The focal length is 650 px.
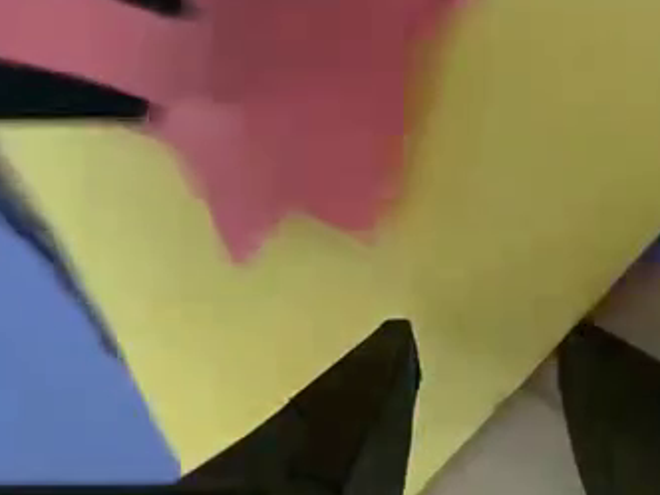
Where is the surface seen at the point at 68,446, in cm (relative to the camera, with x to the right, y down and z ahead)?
(-8.8, 6.8, 23.6)

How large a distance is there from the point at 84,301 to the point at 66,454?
0.207 ft

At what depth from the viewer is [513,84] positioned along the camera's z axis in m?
0.10

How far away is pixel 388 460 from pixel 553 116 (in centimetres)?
5.7

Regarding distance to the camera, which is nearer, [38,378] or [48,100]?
[48,100]

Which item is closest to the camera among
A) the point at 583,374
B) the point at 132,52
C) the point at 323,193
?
the point at 583,374

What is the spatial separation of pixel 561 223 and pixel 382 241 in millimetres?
38

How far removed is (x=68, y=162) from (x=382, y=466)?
0.536 feet

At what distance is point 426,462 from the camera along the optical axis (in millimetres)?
127

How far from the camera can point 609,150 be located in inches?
3.59

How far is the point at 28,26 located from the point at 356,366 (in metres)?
0.18

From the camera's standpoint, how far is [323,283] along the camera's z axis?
0.454 feet

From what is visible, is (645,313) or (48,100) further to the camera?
(48,100)

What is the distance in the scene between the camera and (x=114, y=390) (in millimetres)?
207

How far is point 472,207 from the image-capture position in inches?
4.32

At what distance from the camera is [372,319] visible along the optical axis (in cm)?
13.1

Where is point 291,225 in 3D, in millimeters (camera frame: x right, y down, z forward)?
(-8, -5, 143)

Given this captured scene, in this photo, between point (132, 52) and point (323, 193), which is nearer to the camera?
point (323, 193)

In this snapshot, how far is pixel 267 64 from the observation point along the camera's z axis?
0.459 ft

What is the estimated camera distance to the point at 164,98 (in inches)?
6.59

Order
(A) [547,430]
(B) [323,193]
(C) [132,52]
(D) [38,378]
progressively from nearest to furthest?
(A) [547,430] → (B) [323,193] → (C) [132,52] → (D) [38,378]

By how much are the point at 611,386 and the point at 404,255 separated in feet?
0.17

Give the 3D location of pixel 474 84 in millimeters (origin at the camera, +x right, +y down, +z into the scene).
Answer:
(24, -27, 105)
